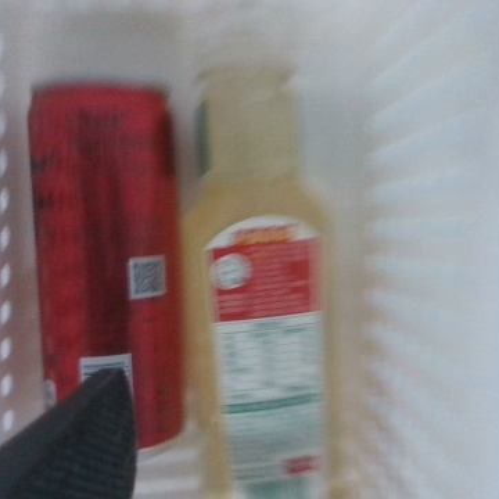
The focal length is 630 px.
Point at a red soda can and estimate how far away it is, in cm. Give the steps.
Location: (101, 133)
Endpoints: (38, 270), (179, 262)
Span in the image = sqrt((179 - 38)**2 + (270 - 262)**2) = 141 px
Actual span ~ 5.2 cm
Depth = focal length * actual span / span in the image = 630 * 5.2 / 141 = 23.2 cm
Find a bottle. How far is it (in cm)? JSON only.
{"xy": [255, 233], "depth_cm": 24.1}
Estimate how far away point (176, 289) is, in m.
0.252
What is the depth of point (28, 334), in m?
0.274
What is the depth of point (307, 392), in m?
0.249
